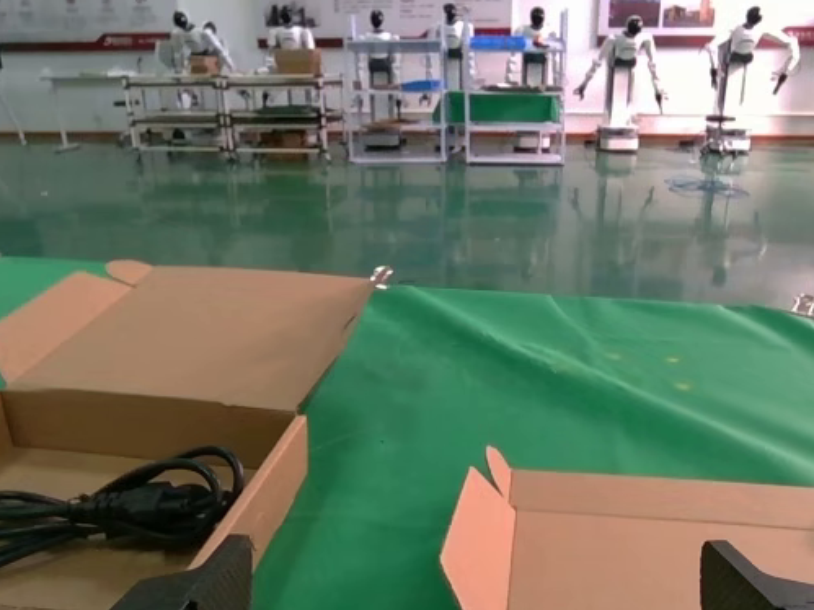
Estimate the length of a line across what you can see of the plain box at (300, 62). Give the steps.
True size ≈ 38.6 cm
Endpoints: (274, 62), (320, 62)
Size in the image = 320 - 274 = 46 px
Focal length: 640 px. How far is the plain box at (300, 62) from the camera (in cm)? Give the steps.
Depth = focal length × true size / size in the image = 640 × 38.6 / 46 = 537.0 cm
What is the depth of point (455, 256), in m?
3.311
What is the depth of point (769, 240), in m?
3.580
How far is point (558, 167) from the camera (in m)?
5.265
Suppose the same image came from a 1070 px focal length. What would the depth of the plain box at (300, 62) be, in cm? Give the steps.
Depth = focal length × true size / size in the image = 1070 × 38.6 / 46 = 897.9 cm
